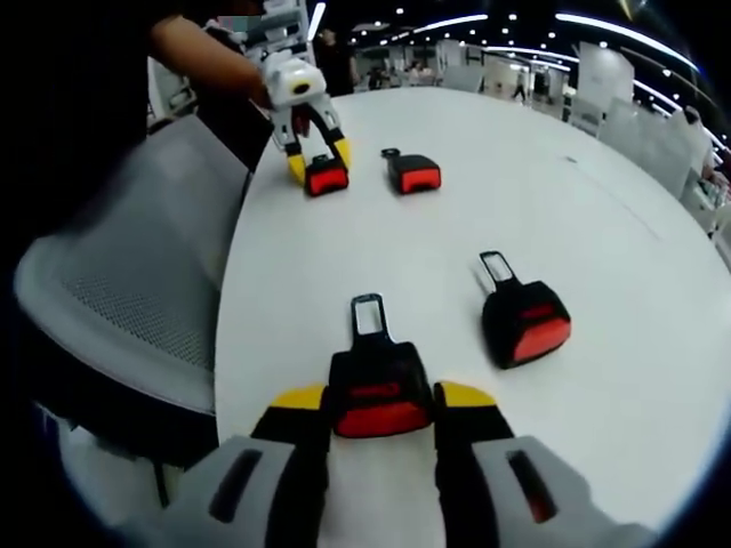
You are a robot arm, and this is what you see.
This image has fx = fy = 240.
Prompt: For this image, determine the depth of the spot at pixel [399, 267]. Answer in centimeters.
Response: ~18.7 centimeters

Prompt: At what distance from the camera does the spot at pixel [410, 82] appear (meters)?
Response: ~3.780 meters

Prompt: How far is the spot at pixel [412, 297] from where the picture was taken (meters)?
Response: ~0.167 meters

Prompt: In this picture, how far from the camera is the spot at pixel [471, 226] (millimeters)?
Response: ~210 millimeters

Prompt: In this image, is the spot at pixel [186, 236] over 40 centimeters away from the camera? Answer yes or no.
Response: no

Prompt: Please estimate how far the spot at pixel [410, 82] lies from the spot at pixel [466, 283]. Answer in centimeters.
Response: ~555.0 centimeters

